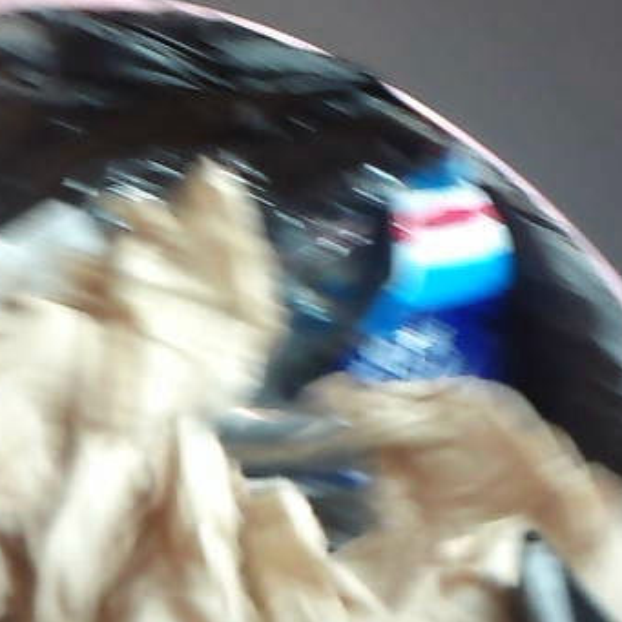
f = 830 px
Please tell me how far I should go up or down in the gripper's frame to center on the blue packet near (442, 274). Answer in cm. For the arm to point straight at the blue packet near (442, 274), its up/down shift in the gripper frame is 4.6 cm down.
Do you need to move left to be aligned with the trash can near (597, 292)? no
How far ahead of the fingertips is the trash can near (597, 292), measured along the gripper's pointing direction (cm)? The along-axis distance from the fingertips to the trash can near (597, 292) works out to 13.5 cm.
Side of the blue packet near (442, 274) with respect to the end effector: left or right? Aligning the TCP with the blue packet near (442, 274) requires a shift to the right.
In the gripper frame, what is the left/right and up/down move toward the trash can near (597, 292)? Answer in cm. The sideways and vertical offset from the gripper's axis to the trash can near (597, 292) is 8.3 cm right and 6.5 cm down.
